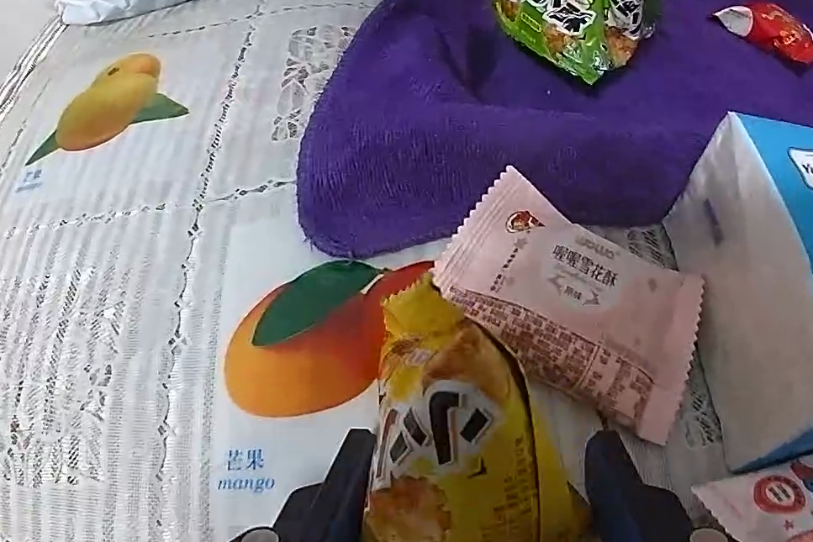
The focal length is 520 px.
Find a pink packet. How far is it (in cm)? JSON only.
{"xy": [591, 317], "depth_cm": 13.5}
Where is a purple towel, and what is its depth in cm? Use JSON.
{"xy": [432, 101], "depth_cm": 13.8}
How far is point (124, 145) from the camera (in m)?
0.17
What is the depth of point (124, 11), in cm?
21.1
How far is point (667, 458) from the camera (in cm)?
13.6
